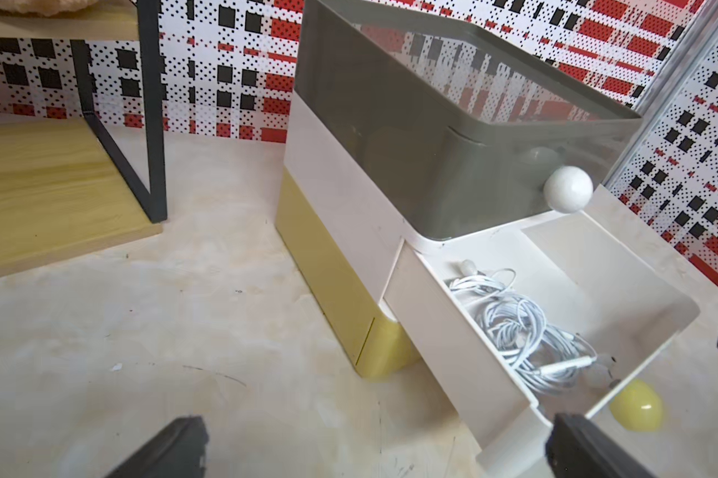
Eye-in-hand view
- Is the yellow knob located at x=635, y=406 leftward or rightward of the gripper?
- Right.
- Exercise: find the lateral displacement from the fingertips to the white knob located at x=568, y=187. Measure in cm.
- Right 12.0 cm.
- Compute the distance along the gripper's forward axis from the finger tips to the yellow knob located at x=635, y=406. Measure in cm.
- Approx. 8.7 cm.
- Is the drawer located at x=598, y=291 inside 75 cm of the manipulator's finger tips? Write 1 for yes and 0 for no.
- 1
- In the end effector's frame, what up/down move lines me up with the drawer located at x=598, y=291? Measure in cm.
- Down 10.9 cm.
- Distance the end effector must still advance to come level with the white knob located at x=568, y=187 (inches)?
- Approx. 6.1 in.
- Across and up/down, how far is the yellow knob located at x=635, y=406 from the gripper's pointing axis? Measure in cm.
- Right 15.0 cm, then down 9.9 cm.
